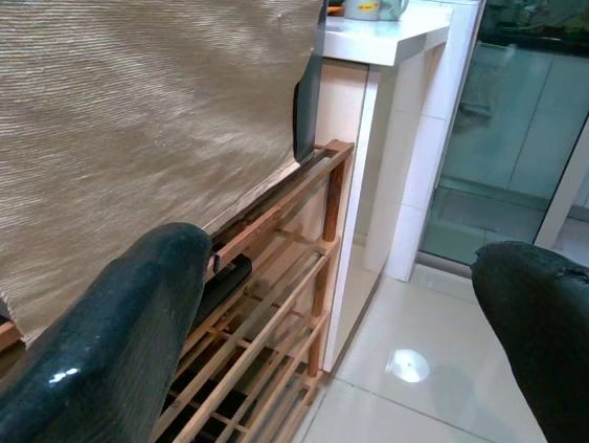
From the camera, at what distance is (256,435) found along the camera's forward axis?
0.85m

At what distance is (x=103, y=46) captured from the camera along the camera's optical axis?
0.23 m

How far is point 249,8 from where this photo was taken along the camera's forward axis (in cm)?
31.9

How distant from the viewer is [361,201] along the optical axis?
755 millimetres

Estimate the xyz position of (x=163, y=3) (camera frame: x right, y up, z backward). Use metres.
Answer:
(-0.077, 0.128, -0.249)

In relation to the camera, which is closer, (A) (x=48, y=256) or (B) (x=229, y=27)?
(A) (x=48, y=256)

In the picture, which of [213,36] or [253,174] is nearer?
[213,36]

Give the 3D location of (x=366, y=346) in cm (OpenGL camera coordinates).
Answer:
(18.0, -30.9, -105.0)

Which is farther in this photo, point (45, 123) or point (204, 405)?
point (204, 405)

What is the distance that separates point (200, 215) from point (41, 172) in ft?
0.49

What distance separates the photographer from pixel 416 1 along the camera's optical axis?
37.46 inches

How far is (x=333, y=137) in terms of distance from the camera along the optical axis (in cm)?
67.9

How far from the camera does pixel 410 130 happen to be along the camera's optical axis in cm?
97.2

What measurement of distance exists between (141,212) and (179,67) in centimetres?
9.9

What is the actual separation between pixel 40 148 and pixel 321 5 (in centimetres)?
31.5

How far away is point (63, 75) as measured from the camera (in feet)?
0.70

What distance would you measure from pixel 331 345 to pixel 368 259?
0.21 metres

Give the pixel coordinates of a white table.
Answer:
(395, 38)
